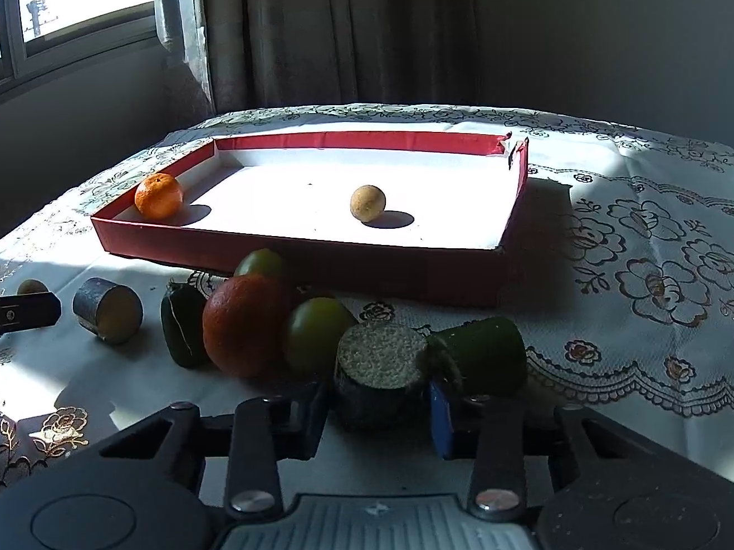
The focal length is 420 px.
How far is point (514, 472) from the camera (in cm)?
6.4
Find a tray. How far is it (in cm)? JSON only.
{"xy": [275, 190], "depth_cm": 35.4}
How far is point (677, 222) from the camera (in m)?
0.27
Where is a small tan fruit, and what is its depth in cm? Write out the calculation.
Pixel: (368, 200)
Edge pixels: (368, 185), (368, 222)
Size in pixels = 222 - 185 = 37 px
Actual size ≈ 2.6 cm
Depth = focal length × actual size / size in pixels = 420 × 2.6 / 37 = 29.5 cm
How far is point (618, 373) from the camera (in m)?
0.16
